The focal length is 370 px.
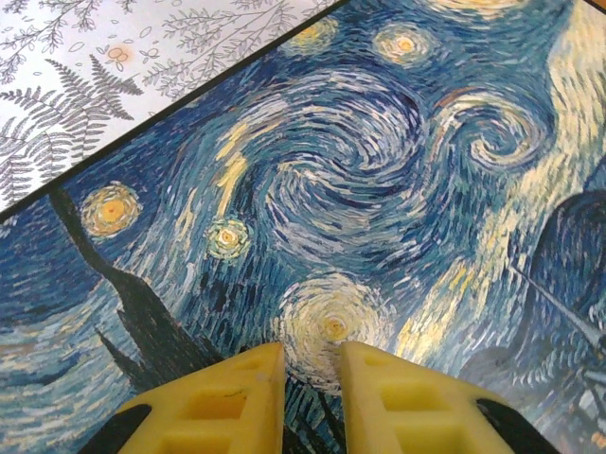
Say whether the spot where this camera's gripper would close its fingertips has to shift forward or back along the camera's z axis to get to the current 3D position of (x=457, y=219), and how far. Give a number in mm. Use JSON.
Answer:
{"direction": "forward", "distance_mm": 21}

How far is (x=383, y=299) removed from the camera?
10.3cm

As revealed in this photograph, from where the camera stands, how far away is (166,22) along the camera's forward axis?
247mm

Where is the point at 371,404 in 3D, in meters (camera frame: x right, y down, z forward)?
(0.011, 0.031, 0.063)

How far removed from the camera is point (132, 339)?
95 millimetres

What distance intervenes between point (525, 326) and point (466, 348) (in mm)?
19

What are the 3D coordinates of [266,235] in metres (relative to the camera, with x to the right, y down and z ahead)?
(-0.012, 0.002, 0.110)

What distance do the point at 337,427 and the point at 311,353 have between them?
0.061ft

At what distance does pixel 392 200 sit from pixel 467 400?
0.07m

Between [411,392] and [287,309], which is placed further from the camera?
[287,309]

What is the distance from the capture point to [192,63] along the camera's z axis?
23.5 cm

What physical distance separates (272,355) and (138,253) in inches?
1.99

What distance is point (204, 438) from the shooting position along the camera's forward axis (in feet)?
0.20

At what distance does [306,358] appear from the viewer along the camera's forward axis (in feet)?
0.31

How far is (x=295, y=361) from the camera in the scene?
9.5cm

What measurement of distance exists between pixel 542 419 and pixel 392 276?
0.166 ft

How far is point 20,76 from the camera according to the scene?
231 millimetres

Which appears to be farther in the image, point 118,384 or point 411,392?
point 118,384

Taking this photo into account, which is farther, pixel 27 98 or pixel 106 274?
pixel 27 98

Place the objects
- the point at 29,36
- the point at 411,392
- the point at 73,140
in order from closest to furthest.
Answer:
the point at 411,392 → the point at 73,140 → the point at 29,36

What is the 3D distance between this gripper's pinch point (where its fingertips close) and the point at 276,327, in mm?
13

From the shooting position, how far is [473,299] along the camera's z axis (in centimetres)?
10.5

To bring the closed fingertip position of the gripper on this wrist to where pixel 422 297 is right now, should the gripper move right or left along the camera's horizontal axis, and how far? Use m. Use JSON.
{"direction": "right", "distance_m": 0.031}

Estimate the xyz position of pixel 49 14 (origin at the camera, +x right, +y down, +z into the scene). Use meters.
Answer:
(-0.174, -0.145, 0.249)

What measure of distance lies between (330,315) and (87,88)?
0.22m

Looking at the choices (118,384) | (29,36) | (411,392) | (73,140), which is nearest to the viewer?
(411,392)

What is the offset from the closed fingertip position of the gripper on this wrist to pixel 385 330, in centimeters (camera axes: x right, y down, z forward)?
(2.0, -0.7, 0.6)
